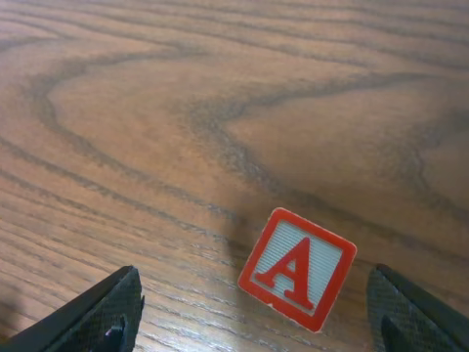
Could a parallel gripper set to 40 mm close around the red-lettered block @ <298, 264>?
Yes.

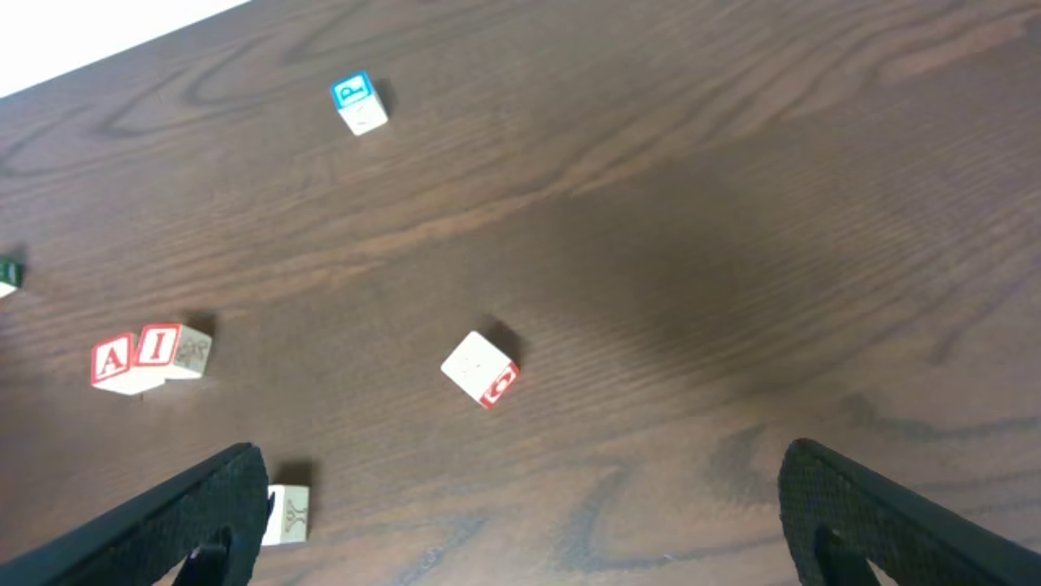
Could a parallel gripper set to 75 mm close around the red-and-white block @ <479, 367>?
Yes.

